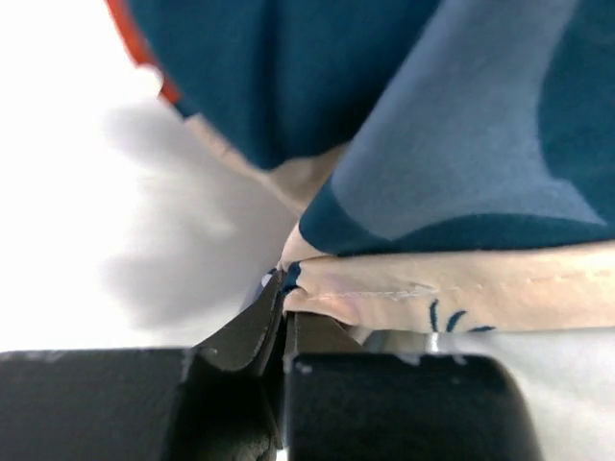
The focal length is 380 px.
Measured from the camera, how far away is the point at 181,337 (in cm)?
16.9

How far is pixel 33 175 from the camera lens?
0.414 feet

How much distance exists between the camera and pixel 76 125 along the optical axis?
0.13 m

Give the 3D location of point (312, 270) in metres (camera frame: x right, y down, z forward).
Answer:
(0.002, 0.011, 0.113)

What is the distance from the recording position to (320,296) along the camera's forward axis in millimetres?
111

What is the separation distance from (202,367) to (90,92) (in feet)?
0.41

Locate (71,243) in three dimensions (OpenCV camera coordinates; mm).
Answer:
(-86, 3, 138)

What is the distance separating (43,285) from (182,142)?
0.241 feet

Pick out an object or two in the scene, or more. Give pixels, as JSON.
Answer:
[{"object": "pillowcase", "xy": [461, 125]}]

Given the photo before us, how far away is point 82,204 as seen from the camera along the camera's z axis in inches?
5.33

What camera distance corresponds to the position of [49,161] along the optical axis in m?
0.13

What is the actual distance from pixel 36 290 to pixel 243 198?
0.277ft

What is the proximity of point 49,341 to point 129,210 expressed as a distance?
60mm

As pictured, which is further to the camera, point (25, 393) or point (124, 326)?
point (124, 326)

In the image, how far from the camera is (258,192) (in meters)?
0.16

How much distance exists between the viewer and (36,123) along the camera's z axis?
122 millimetres

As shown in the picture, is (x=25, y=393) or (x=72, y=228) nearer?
(x=25, y=393)
